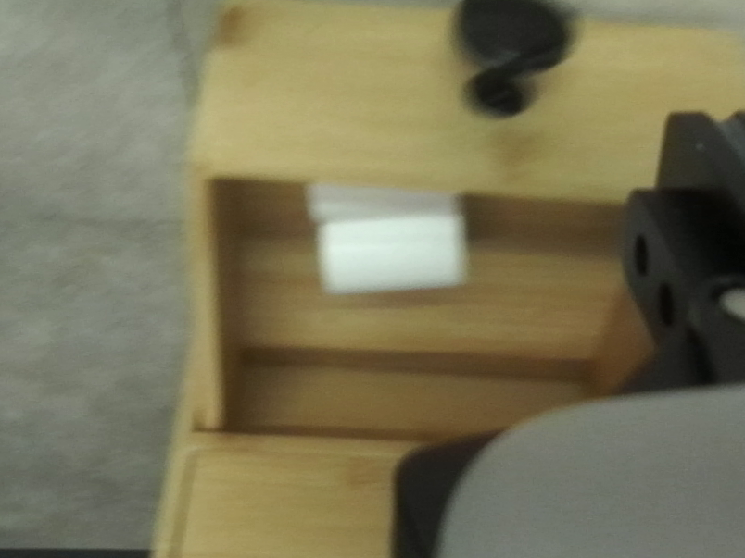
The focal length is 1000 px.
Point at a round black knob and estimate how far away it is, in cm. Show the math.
Pixel: (512, 32)
Edges: (460, 51), (569, 51)
Span in pixels = 569 - 460 = 109 px
Actual span ≈ 2.7 cm
Distance from the camera = focal length × actual span / span in pixels = 1000 × 2.7 / 109 = 24.8 cm
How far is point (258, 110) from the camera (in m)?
0.254
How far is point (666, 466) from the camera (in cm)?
7.6
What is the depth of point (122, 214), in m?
0.386
